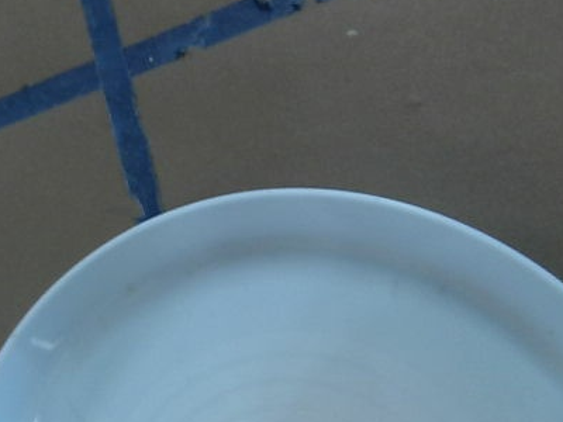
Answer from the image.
How far is it from pixel (352, 179) over to pixel (227, 154)? In cm, please.
Around 3.6 cm.

What is the depth value of pixel (237, 62)? In cm, please.
Around 18.9 cm.

How far from the camera would you say pixel (7, 94) is? In cm, please.
Around 20.3 cm.

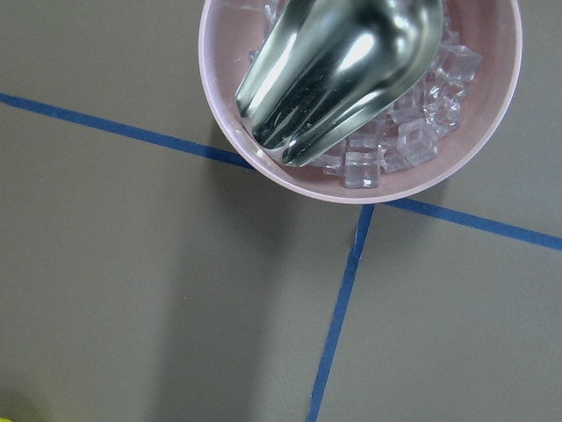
How far is it from pixel (250, 160) over to pixel (202, 321)? In cm, please.
Around 16.8 cm.

What is the depth value of pixel (31, 162)? In cm, please.
Around 36.6 cm.

How far from the camera would you say pixel (112, 24) is? In cm, please.
Around 36.3 cm.

